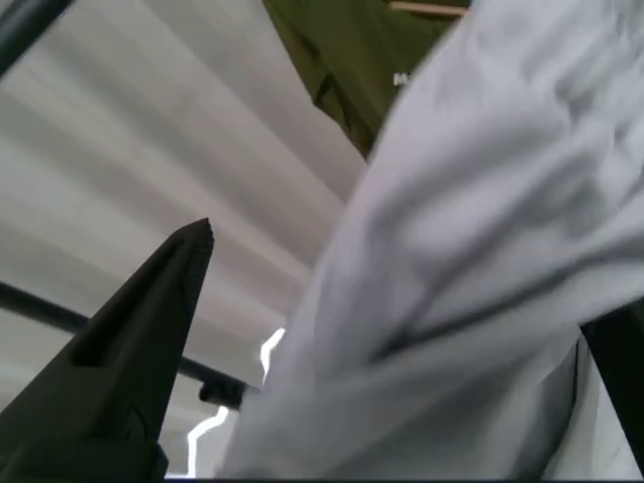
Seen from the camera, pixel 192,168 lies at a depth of 111 centimetres.
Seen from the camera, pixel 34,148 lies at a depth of 92 centimetres.
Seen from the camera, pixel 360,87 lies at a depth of 56 centimetres.
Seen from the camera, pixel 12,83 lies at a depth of 83 centimetres.
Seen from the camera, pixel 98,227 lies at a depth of 106 centimetres.
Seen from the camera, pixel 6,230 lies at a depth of 96 centimetres.
